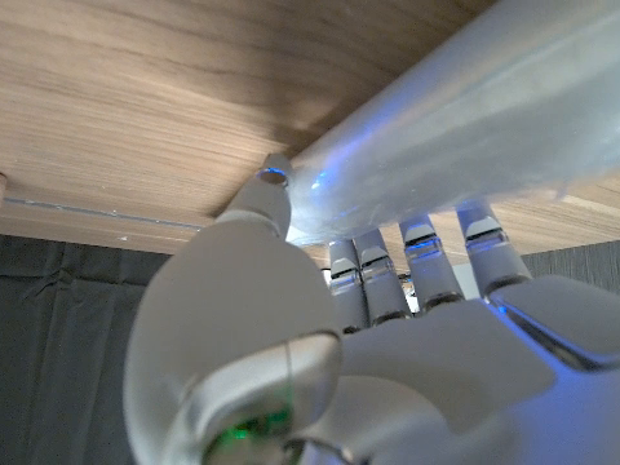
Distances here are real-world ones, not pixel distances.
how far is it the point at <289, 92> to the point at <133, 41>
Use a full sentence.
Measured in 3D, the distance from the point at <289, 92> to the point at <133, 41> is 45 mm.
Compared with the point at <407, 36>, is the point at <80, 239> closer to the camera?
No.
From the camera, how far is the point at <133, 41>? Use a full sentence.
As far as I can tell, the point at <133, 41> is 84 mm from the camera.
